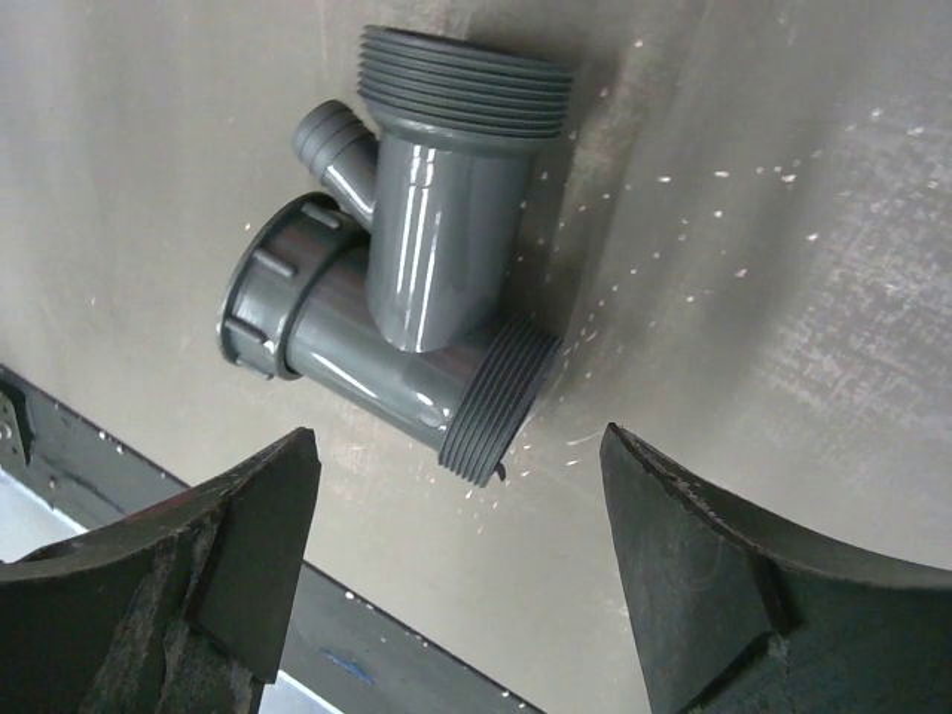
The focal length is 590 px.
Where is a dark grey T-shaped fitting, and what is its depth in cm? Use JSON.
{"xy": [464, 112], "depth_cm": 13.8}
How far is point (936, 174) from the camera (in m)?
0.146
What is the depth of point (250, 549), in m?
0.102
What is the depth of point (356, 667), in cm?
36.2
